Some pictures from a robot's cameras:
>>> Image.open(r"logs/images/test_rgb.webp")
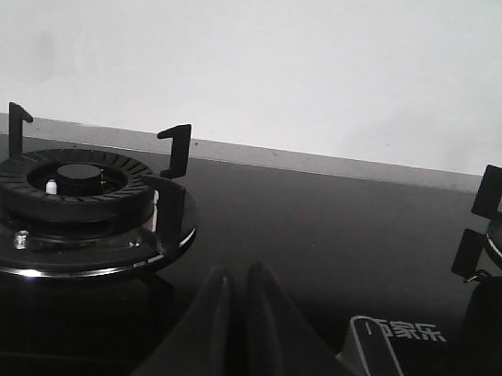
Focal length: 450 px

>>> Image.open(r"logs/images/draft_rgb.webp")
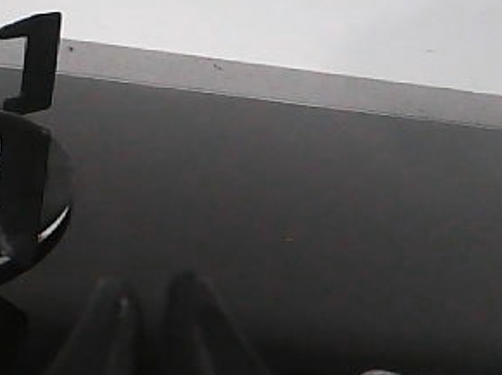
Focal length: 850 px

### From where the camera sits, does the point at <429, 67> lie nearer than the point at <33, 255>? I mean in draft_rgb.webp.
no

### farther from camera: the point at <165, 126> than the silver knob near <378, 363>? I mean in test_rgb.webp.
yes

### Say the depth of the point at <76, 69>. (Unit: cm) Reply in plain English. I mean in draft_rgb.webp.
I'd say 52.3 centimeters.

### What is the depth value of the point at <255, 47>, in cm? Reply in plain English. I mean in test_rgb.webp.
The point at <255, 47> sits about 55.8 centimeters away.

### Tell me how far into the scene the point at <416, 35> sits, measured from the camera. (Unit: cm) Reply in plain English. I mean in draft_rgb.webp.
Roughly 62.0 centimeters.

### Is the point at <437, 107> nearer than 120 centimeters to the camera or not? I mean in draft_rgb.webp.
yes

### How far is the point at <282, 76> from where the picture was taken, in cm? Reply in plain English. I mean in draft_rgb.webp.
Depth: 59.2 centimeters.

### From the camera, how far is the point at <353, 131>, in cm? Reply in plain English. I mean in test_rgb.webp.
60.8 centimeters from the camera.

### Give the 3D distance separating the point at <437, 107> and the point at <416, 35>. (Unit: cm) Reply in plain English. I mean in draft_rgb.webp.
Close to 6.2 centimeters.

